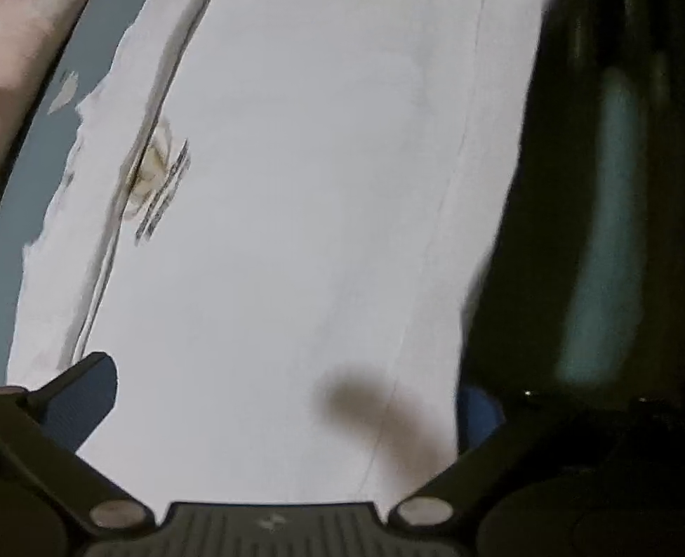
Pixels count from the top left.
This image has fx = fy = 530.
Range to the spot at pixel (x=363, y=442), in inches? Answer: 6.9
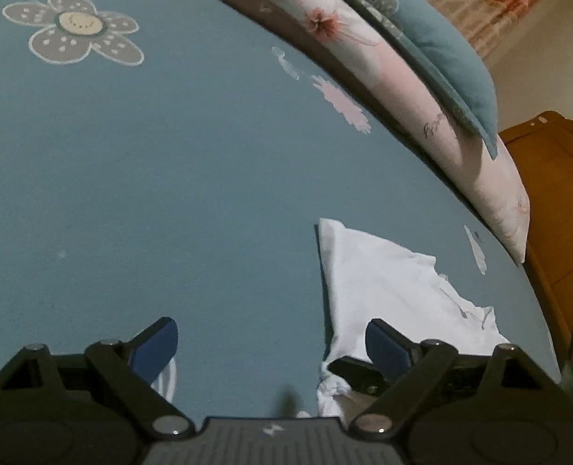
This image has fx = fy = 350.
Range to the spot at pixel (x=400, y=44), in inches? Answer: 25.9
